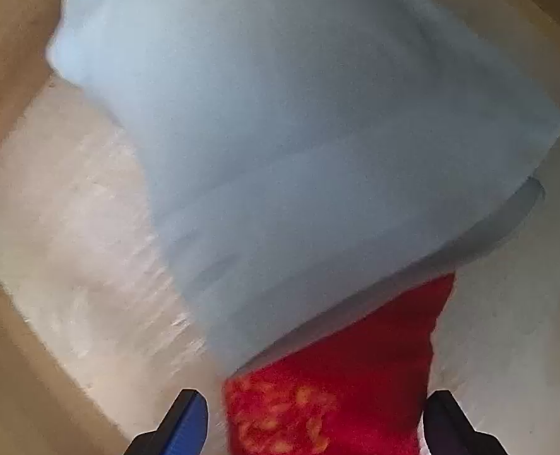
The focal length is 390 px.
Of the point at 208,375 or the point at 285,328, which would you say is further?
the point at 208,375

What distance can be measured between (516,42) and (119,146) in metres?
0.181

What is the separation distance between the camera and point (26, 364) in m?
0.130

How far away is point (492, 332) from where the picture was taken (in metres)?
0.131

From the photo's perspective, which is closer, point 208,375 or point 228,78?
point 228,78

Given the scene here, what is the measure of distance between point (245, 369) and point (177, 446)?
0.118ft

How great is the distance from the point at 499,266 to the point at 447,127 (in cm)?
8.1

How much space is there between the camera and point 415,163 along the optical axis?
2.84 inches

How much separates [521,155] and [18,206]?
194 mm

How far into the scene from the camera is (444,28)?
5.54 inches

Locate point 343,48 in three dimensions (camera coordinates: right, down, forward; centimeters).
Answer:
(1.2, -3.8, 7.6)

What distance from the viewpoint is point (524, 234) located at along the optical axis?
13.4cm

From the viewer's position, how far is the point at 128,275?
0.144m

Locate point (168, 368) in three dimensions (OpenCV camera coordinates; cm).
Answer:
(-4.4, 5.3, 13.9)

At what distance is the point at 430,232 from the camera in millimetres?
67

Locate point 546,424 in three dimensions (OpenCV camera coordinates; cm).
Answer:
(11.5, 8.1, 12.2)

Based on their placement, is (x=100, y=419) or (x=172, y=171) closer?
(x=172, y=171)

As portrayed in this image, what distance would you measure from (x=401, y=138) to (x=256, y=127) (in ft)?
0.093

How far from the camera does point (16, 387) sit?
0.387 feet

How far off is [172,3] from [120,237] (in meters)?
0.098

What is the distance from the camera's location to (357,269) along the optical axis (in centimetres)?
6.5
